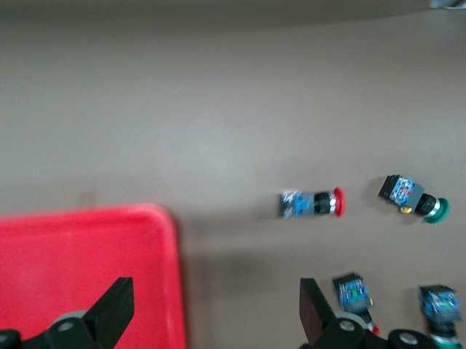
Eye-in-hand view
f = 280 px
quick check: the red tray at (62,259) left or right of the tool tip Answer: I'd say left.
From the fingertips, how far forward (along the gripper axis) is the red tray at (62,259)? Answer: The red tray at (62,259): 192 mm.
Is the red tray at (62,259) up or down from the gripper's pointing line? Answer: It's down.
